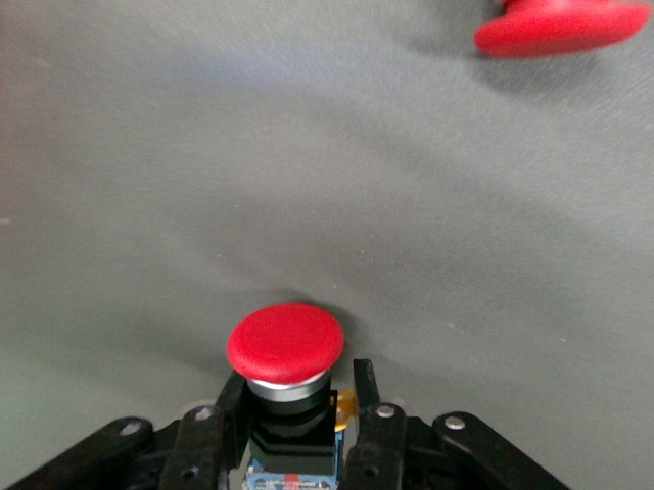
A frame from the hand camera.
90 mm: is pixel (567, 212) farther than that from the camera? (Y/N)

Y.

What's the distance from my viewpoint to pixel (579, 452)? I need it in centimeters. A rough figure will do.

18 cm.

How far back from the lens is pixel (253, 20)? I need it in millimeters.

124 mm.

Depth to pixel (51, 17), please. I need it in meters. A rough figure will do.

0.13 m.

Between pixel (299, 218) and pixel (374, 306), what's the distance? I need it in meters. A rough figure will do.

0.05 m.

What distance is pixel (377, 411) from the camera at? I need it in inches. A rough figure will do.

5 in.

